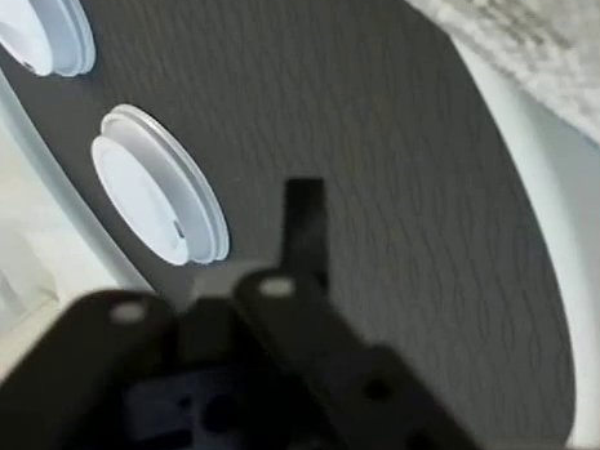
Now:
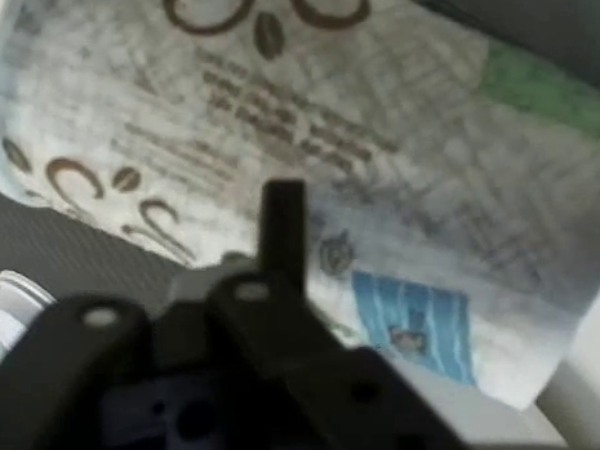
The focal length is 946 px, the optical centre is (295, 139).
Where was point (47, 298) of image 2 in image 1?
out of view
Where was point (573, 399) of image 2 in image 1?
out of view
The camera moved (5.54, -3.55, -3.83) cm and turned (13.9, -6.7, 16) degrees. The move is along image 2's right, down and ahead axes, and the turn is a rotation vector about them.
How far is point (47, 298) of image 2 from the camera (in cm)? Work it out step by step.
In image 1: out of view, so can't triangulate
Estimated depth ≈ 47.8 cm
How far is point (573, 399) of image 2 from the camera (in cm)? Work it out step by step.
In image 1: out of view, so can't triangulate
Estimated depth ≈ 26.9 cm
